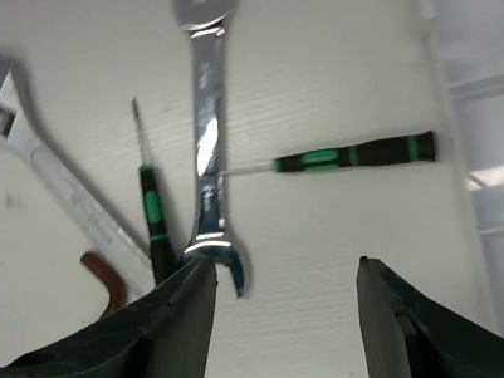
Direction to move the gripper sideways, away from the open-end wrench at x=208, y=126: right.
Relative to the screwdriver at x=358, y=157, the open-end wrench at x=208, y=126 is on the left in the image.
